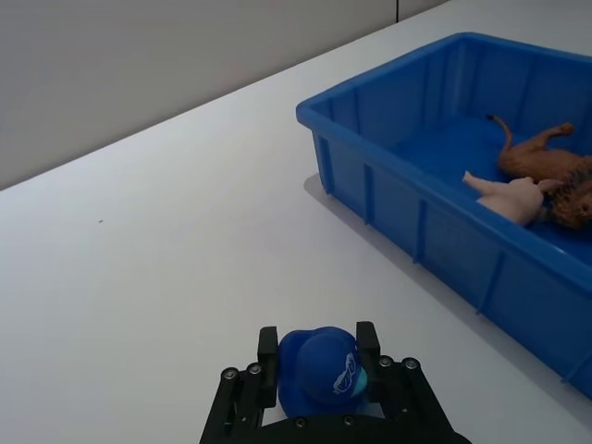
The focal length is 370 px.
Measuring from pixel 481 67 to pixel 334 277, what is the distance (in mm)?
219

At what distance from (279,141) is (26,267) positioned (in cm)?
24.3

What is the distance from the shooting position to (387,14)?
559 mm

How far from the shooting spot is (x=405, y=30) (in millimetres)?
540

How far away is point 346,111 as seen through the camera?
27.7 centimetres

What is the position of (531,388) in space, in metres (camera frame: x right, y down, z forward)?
(0.110, 0.081, 0.170)

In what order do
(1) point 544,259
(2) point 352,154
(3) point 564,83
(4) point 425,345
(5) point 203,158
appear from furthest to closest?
(5) point 203,158, (3) point 564,83, (2) point 352,154, (4) point 425,345, (1) point 544,259

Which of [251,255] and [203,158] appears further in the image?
[203,158]

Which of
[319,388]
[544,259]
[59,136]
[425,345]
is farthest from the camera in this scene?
[59,136]

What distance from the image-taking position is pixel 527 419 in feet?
0.53

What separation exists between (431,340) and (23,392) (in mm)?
236

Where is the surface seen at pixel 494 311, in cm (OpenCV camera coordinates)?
(10.3, 4.9, 18.9)

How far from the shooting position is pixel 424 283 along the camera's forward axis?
0.724 feet

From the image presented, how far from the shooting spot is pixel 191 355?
0.21 meters

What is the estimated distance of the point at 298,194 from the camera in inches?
11.87

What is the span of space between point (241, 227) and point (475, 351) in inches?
7.00

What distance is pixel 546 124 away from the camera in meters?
0.28

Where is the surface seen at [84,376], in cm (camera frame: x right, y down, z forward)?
(-12.6, 9.5, 21.3)

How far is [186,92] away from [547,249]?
425 millimetres

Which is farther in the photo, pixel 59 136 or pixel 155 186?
pixel 59 136

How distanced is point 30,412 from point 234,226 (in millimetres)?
166

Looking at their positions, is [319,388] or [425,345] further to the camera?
[425,345]

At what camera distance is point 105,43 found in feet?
1.24
